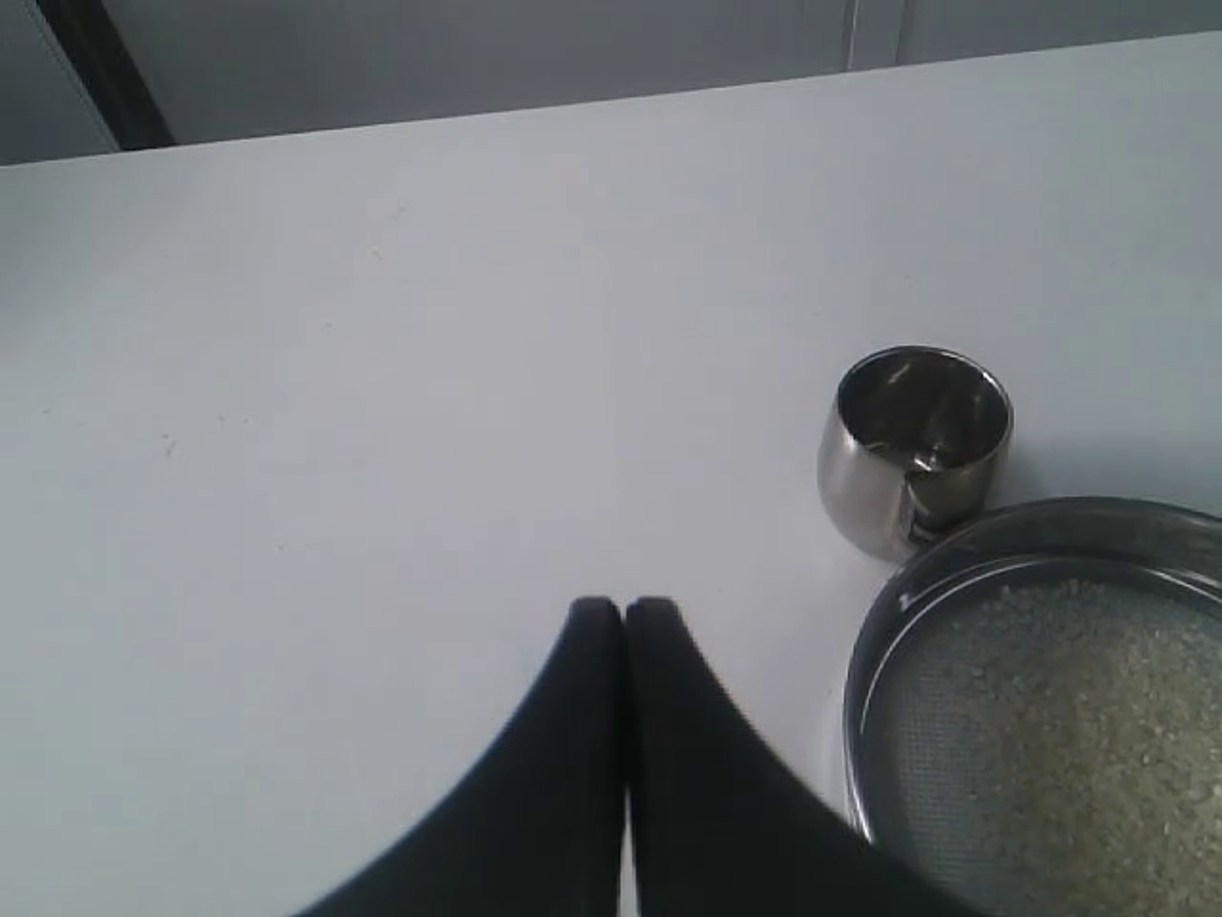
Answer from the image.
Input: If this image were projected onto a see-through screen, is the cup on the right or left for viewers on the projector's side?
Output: Right.
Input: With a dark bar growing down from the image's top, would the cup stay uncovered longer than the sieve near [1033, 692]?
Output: No.
